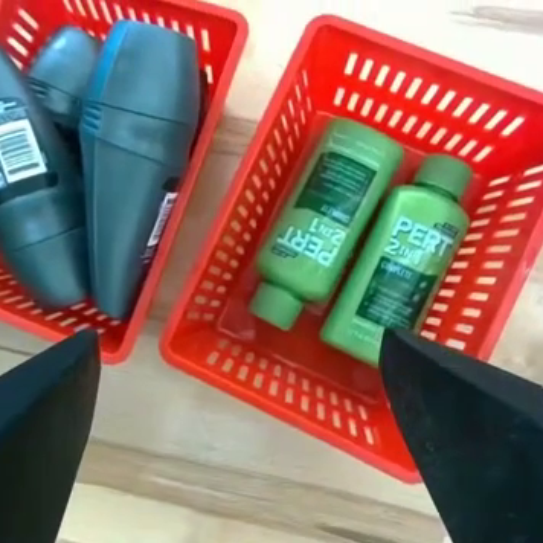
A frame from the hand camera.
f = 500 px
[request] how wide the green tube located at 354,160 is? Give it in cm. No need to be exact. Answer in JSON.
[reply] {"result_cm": 4}
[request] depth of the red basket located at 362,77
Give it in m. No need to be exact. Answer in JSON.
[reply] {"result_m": 0.22}
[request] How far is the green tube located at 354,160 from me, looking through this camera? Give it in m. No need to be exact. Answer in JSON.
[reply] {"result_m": 0.22}
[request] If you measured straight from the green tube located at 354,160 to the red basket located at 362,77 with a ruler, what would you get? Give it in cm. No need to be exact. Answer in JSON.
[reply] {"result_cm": 4}
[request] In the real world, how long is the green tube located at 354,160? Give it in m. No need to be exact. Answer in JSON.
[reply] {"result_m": 0.10}
